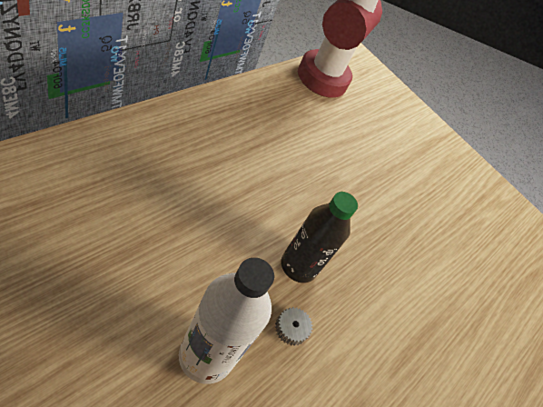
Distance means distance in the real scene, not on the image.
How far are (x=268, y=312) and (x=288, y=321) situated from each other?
15.4 cm

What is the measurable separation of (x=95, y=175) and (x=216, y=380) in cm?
30.1

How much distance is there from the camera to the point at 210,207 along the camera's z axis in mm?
639

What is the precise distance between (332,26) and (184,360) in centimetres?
56.9

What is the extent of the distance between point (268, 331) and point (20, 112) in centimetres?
67.6

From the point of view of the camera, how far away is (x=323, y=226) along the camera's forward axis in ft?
1.736

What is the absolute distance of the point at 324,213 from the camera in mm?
529

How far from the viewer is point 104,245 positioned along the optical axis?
561 mm

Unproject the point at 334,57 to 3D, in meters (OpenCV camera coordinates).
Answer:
(0.111, -0.257, 0.819)

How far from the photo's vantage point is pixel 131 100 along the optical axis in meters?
1.094

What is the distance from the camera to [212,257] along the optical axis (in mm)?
595

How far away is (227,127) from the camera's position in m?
0.739

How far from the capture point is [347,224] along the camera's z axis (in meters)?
0.531

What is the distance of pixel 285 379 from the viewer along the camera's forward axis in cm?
53.1

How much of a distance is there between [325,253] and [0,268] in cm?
35.2

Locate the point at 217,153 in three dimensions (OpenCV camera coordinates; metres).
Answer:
(-0.080, -0.073, 0.700)

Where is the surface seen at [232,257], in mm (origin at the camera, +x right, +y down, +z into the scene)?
(-49, 70, 604)
